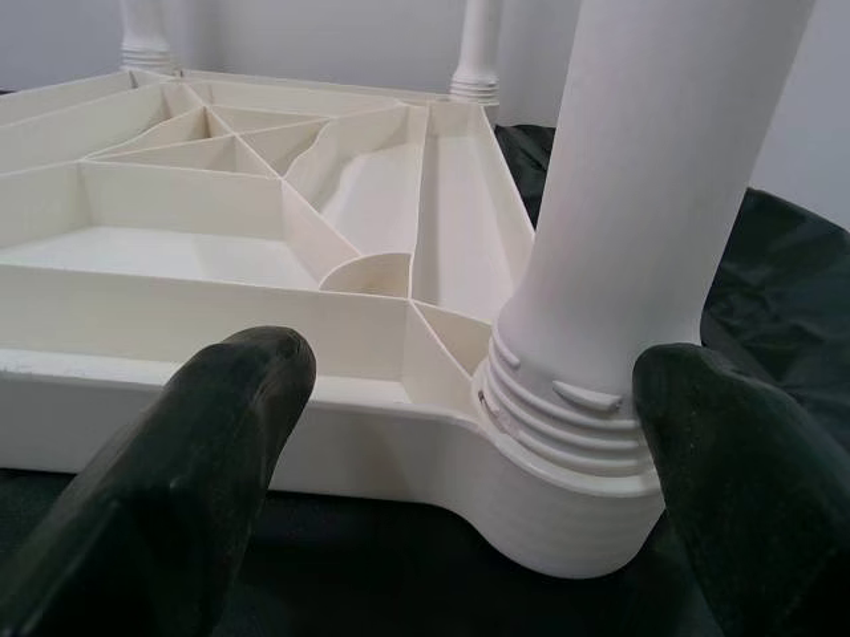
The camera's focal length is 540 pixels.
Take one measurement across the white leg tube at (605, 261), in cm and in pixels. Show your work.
Real span ~ 3.3 cm
Opposite edges: (537, 241), (707, 292)
Span in the image = sqrt((707 - 537)**2 + (292 - 241)**2) = 177 px
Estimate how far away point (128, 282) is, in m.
0.15
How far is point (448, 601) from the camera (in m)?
0.12
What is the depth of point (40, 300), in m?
0.16
